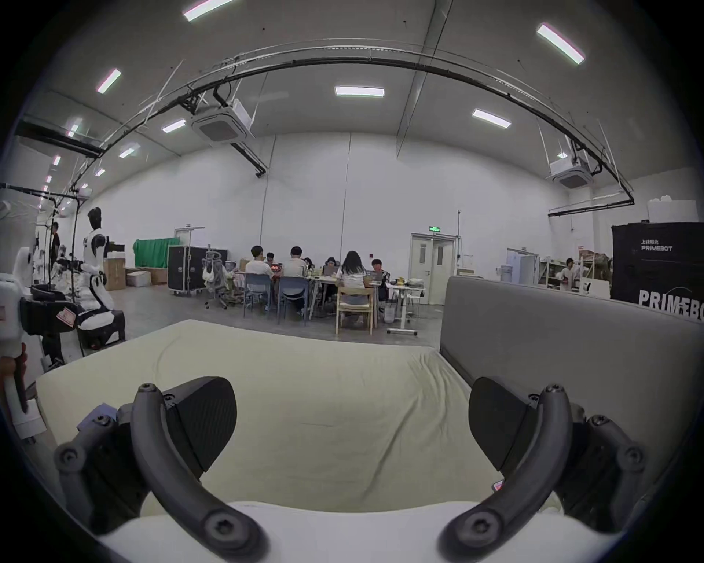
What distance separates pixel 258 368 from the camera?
35.87 inches

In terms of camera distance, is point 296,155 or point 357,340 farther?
point 296,155

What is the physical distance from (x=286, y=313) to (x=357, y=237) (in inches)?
126.05

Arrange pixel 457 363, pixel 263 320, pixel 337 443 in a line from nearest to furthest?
pixel 337 443 < pixel 457 363 < pixel 263 320

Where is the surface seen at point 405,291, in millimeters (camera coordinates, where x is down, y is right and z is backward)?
(155, 823, -3152)

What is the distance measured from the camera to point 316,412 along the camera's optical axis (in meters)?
0.649

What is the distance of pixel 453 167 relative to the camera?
5.797 m

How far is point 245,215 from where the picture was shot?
6060mm

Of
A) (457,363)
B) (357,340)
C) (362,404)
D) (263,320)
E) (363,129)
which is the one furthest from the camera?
(363,129)

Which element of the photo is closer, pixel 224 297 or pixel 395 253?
pixel 224 297

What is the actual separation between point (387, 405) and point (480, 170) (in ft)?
26.228

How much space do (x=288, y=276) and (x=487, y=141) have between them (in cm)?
725.0

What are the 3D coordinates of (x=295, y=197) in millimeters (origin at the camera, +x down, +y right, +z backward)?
(-2633, -1743, -5992)

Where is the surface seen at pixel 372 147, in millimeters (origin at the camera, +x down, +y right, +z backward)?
(-4341, 657, -5817)

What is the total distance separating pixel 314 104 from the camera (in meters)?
4.367

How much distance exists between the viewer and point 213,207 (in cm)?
604.3

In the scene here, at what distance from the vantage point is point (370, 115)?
15.858 feet

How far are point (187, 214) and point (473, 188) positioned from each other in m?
10.371

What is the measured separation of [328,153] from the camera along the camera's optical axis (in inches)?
230.60

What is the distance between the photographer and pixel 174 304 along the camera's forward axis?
343.6 cm

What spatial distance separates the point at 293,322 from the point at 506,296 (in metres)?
3.330

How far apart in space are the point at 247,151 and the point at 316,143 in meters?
2.319

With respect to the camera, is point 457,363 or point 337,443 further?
point 457,363
